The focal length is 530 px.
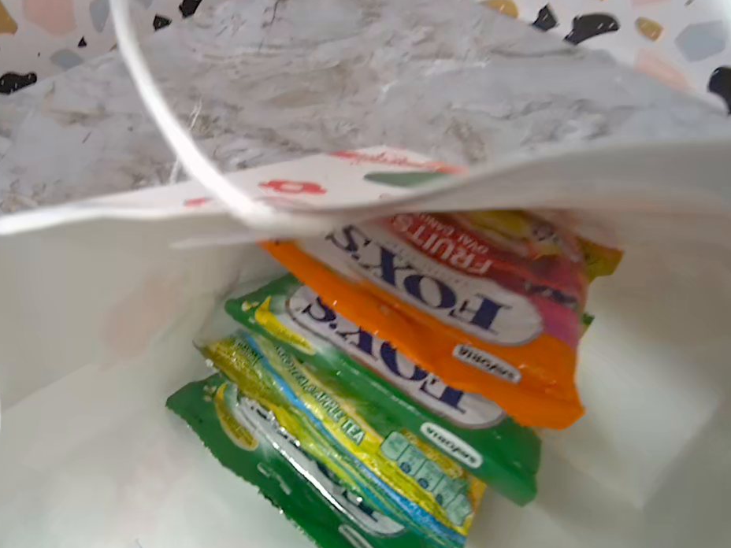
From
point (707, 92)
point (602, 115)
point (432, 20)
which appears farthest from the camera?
point (432, 20)

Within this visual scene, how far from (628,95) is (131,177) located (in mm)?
459

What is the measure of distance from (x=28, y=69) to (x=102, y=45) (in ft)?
0.319

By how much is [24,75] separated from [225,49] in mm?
251

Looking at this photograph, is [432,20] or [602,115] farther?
[432,20]

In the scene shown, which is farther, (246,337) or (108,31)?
(108,31)

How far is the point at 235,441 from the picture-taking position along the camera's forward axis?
0.232 metres

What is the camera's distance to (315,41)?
60.4 centimetres

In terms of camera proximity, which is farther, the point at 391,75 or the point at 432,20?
the point at 432,20

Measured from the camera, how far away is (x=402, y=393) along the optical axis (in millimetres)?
209

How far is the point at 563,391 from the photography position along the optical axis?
0.637ft

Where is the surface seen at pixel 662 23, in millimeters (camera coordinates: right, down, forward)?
(269, -217, 595)

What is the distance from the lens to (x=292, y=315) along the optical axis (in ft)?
0.721

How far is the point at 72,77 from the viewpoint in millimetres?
540

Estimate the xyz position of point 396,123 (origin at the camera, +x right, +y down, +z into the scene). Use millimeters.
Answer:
(22, -126, 516)

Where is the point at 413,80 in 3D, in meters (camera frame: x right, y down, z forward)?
(0.039, -0.175, 0.564)

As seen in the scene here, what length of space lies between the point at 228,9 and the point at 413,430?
596 mm

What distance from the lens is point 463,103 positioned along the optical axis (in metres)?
0.543

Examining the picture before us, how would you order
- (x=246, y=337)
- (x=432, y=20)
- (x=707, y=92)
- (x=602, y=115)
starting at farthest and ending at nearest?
1. (x=432, y=20)
2. (x=707, y=92)
3. (x=602, y=115)
4. (x=246, y=337)

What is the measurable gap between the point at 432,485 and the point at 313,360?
66 millimetres

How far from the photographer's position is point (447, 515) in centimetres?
20.5

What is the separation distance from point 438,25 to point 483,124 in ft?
0.569

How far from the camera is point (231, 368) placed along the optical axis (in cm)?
23.2
